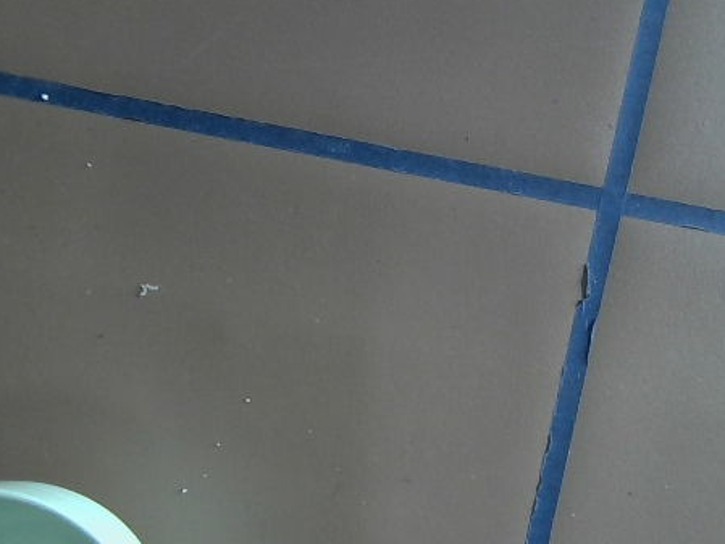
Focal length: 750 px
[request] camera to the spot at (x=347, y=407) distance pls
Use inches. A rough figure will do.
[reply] It's 13 in away.
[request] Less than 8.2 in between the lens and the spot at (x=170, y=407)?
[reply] no
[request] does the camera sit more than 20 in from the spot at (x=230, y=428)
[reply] no
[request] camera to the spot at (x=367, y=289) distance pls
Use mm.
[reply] 330 mm from the camera.
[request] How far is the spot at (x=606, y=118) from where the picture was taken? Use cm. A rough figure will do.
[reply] The depth is 31 cm.
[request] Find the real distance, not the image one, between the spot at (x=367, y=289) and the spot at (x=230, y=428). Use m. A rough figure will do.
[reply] That's roughly 0.09 m.
